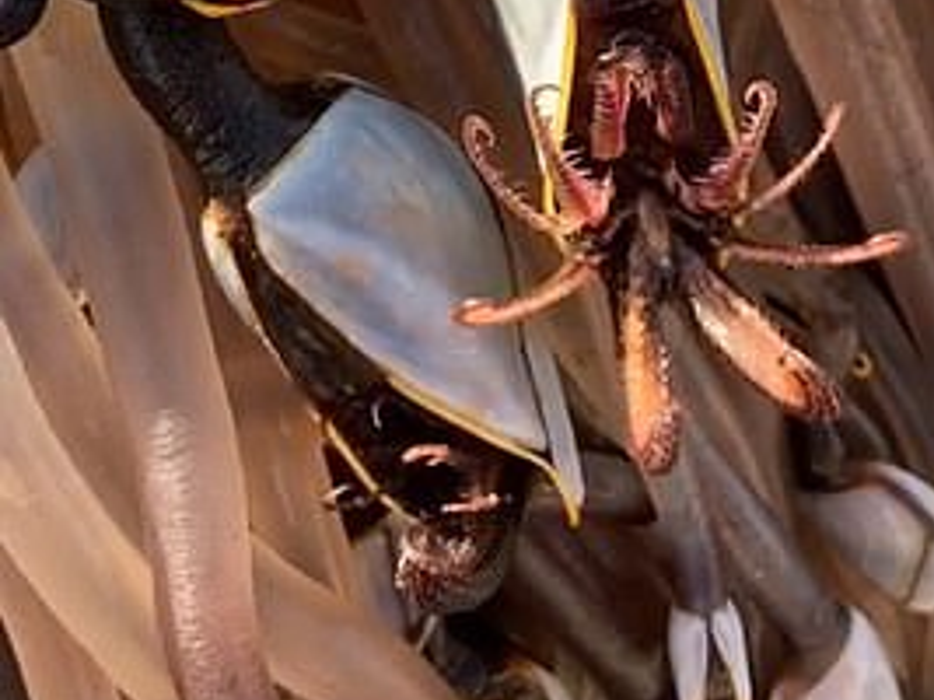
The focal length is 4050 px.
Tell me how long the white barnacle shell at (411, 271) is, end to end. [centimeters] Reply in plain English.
The longest visible dimension of the white barnacle shell at (411, 271) is 3.3 centimeters.

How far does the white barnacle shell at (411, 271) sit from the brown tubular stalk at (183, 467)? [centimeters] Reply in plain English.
From the brown tubular stalk at (183, 467) to the white barnacle shell at (411, 271) it is 2.8 centimeters.

